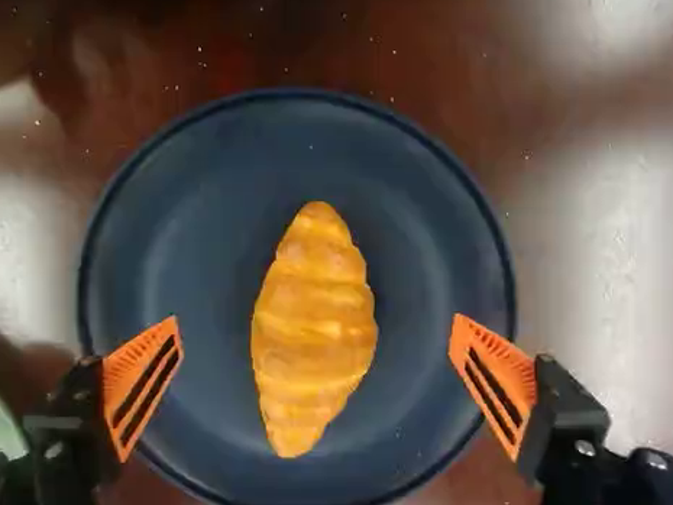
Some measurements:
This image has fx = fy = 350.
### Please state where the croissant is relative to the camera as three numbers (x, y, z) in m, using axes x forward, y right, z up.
(0.166, 0.000, -0.036)

